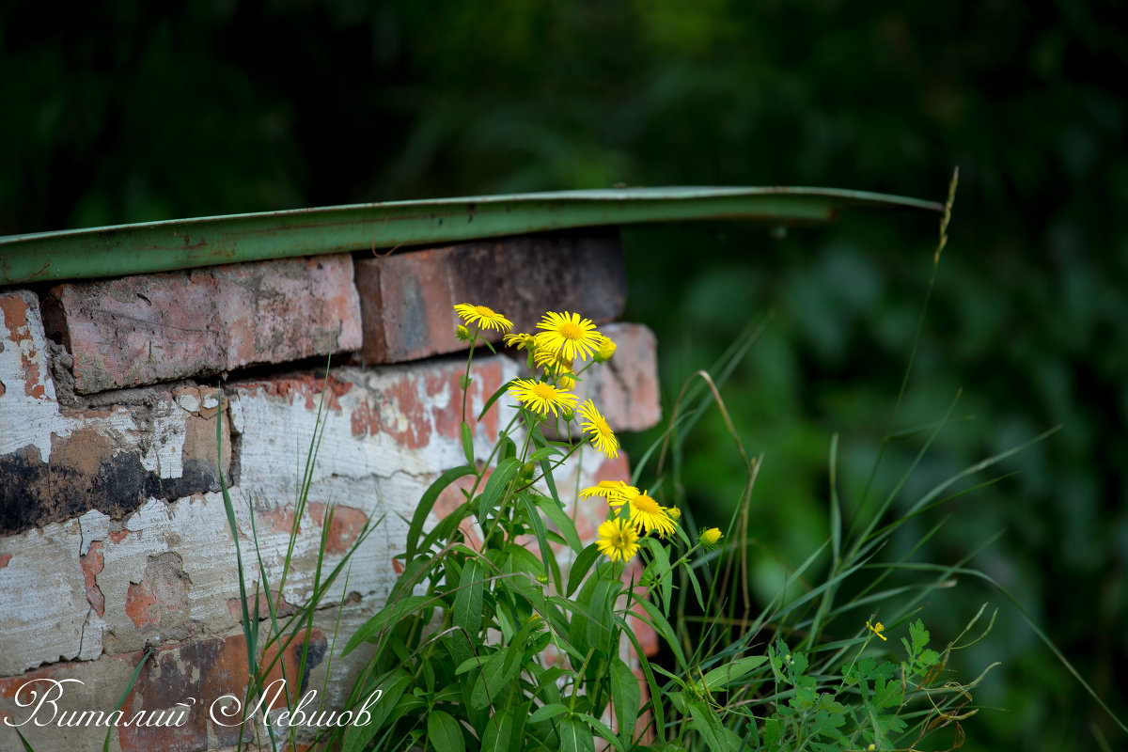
### Say how far the weathered brick at (205, 321) is from the narrow green leaf at (467, 609). (Unit: inches) Answer in JSON.
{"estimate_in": 12.0}

### Say how far the yellow daisy-like flower at (569, 335) is from the green flower stem at (468, 367). (Unit: inches) Answer in JSON.
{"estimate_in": 4.4}

### Say how far the spot at (144, 326) is from the spot at (164, 295). (Unit: inches) Answer in JSON.
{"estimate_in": 1.1}

### Say how far the spot at (86, 259) is from the spot at (514, 366). (Unit: inches) Answer in JSON.
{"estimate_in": 15.6}

